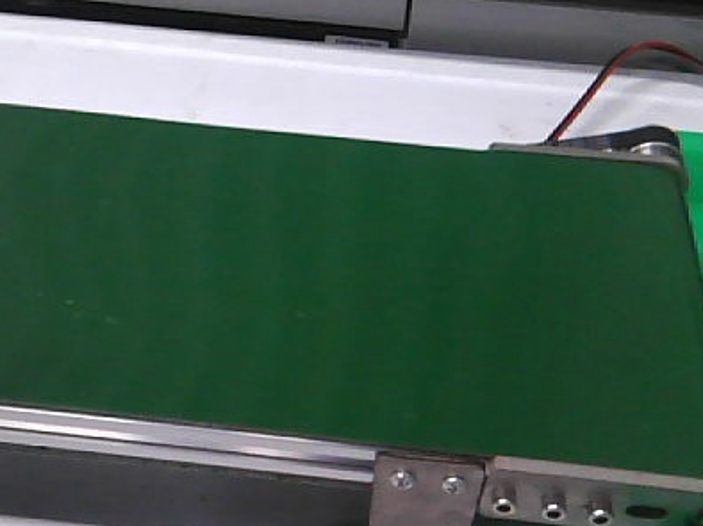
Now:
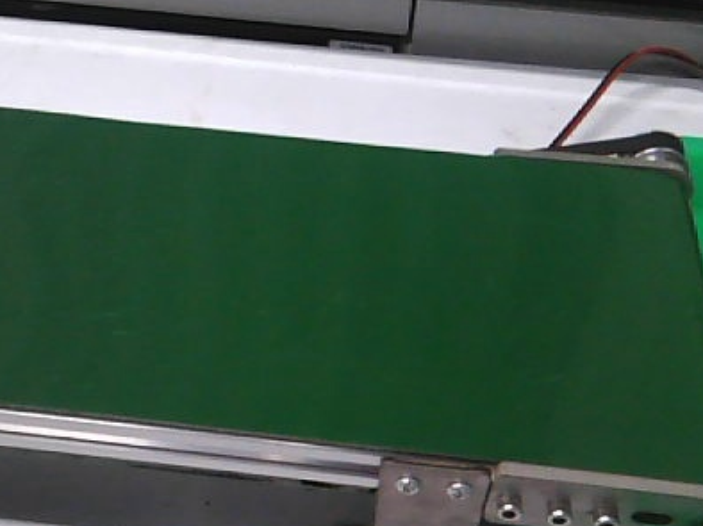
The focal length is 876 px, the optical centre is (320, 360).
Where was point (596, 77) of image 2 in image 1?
[592, 72]
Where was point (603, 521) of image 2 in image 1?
[598, 515]
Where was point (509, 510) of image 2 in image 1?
[504, 505]
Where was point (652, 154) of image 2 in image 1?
[647, 148]
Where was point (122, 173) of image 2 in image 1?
[117, 169]
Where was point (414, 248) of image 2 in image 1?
[410, 244]
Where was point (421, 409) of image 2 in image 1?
[417, 404]
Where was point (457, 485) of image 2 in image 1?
[452, 480]
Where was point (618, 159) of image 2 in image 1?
[613, 154]
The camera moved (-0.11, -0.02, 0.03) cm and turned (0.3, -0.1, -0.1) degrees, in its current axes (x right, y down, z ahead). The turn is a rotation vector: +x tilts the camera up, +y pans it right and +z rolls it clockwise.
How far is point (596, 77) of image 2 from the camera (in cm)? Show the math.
Same point in image 1: (592, 72)
Lens distortion: small
With the camera's turn undone = (592, 72) rotated by (-0.3, 0.1, 0.1) degrees = (594, 77)
Parallax in x = 594 - 596 = -2 px, too small to triangulate
Depth by eye ≈ 51.7 cm
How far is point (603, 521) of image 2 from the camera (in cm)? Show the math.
Same point in image 1: (598, 515)
Lens distortion: small
With the camera's turn undone = (598, 515) rotated by (-0.3, 0.1, 0.1) degrees = (600, 520)
Parallax in x = 600 - 603 = -3 px, too small to triangulate
Depth by eye ≈ 26.4 cm
